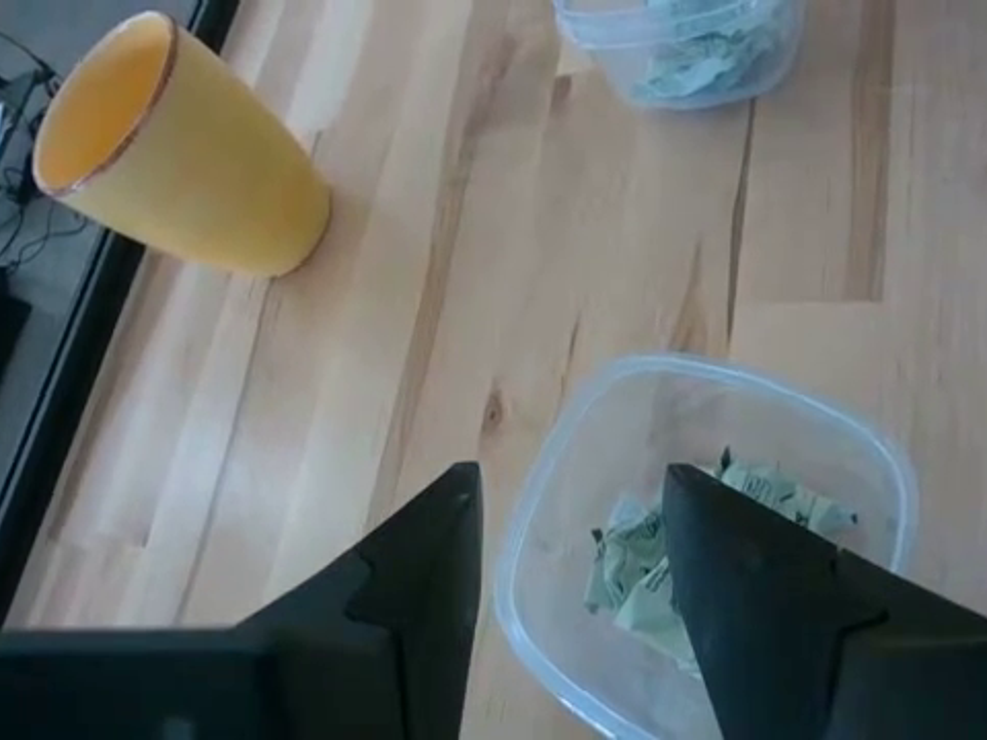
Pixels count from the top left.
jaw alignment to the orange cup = 0.142 meters to the left; 0.049 meters up
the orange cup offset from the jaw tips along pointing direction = 0.168 meters
